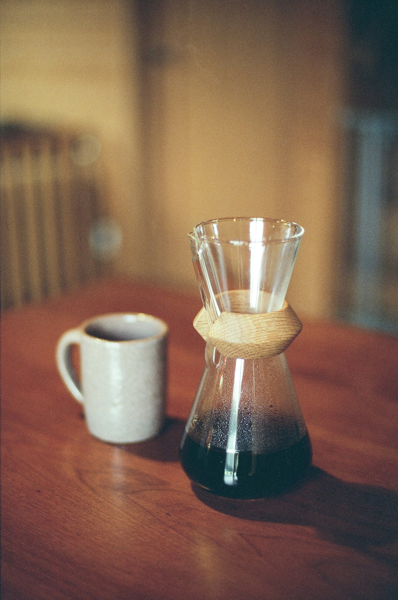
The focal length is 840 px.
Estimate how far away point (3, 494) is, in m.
0.68
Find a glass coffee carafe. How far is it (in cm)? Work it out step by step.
Location: (239, 388)
Edges: (244, 220), (244, 496)
Span in the image = 496 - 220 = 276 px
Actual span ≈ 21.4 cm
Distance from the camera = focal length × actual span / span in the image = 840 × 21.4 / 276 = 65.1 cm
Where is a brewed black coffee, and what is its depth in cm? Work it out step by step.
Location: (245, 468)
Edges: (183, 468), (307, 468)
Span in the image = 307 - 183 = 124 px
Actual span ≈ 9.6 cm
Distance from the camera = focal length × actual span / span in the image = 840 × 9.6 / 124 = 65.0 cm
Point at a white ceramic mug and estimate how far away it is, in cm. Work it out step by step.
Location: (119, 375)
Edges: (108, 315), (129, 442)
Span in the image = √((129 - 108)² + (442 - 315)²) = 129 px
Actual span ≈ 11.3 cm
Distance from the camera = focal length × actual span / span in the image = 840 × 11.3 / 129 = 73.6 cm
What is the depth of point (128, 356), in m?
0.72
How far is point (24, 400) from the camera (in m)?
0.84
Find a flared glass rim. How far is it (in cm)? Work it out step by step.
Location: (244, 242)
Edges: (188, 234), (303, 230)
Span in the image = √((303 - 188)² + (234 - 230)²) = 115 px
Actual span ≈ 8.7 cm
Distance from the camera = focal length × actual span / span in the image = 840 × 8.7 / 115 = 63.5 cm
